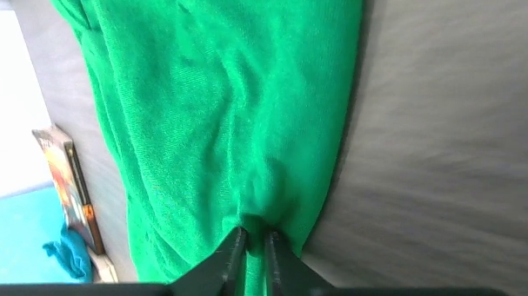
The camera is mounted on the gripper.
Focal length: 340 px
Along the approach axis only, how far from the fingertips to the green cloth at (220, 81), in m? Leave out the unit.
0.038
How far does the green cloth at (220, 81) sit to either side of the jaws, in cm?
1.4 to the left
